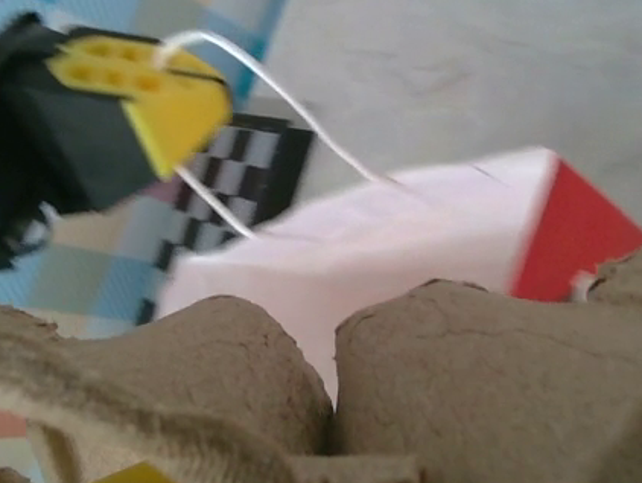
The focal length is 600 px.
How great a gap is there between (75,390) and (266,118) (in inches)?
24.99

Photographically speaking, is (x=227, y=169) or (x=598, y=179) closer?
(x=598, y=179)

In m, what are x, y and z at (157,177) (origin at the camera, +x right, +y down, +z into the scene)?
(-0.062, -0.024, 0.227)

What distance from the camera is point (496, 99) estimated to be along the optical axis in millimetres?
528

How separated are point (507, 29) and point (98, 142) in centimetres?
43.4

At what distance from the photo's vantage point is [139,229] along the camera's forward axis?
802mm

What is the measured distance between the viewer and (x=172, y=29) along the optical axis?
74.8 cm

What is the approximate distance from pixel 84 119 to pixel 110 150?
0.015 meters

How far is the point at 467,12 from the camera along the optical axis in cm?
56.8

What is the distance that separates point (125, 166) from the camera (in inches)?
8.84

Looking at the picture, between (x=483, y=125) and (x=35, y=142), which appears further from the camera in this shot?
(x=483, y=125)

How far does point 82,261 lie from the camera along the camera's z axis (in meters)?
0.762

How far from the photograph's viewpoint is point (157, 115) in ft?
0.693

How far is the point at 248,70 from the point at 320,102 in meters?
0.201

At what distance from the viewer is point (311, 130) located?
680 millimetres

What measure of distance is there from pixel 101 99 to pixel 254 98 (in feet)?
1.927

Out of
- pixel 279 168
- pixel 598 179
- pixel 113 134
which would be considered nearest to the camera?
pixel 113 134

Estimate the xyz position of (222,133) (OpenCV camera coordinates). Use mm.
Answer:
(-122, -135, 736)

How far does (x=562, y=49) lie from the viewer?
1.616 ft

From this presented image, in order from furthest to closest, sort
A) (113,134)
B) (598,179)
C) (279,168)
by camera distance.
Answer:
1. (279,168)
2. (598,179)
3. (113,134)

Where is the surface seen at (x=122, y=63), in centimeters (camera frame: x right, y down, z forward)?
(-7.5, -6.7, 22.1)

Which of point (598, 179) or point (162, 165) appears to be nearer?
point (162, 165)

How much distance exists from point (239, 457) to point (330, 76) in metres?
0.653
